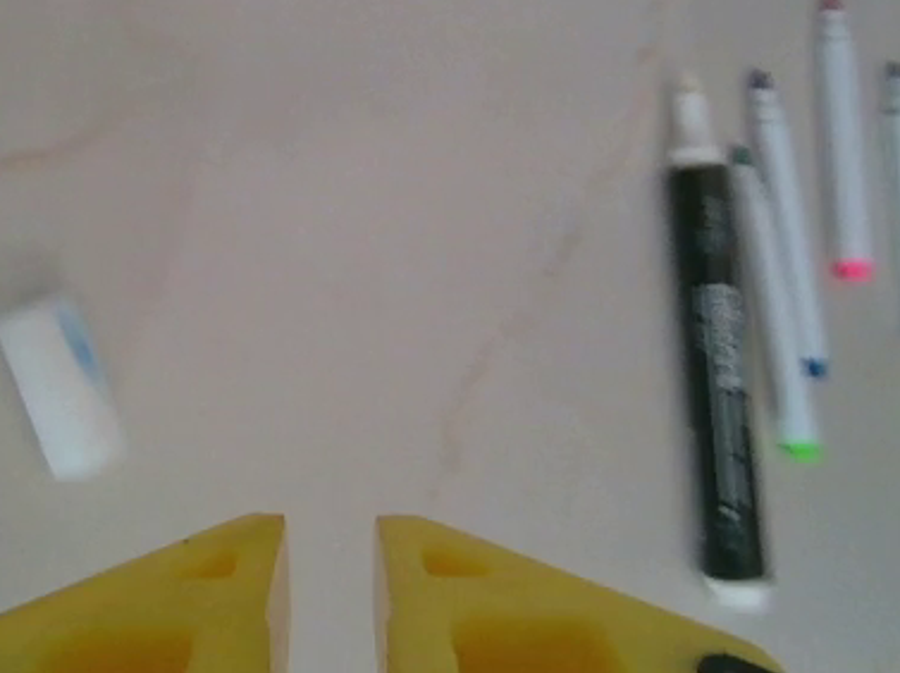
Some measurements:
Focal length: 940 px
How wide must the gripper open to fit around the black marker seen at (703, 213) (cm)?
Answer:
I'd estimate 1.4 centimeters.
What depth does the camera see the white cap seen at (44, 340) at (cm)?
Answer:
Looks like 16.6 centimeters.
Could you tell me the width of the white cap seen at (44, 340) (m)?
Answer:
0.015 meters
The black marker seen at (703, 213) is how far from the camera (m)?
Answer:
0.241 meters, roughly.
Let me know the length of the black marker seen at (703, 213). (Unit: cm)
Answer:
Maybe 13.9 centimeters.
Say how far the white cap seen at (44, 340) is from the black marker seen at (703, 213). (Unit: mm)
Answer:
168 millimeters or so.
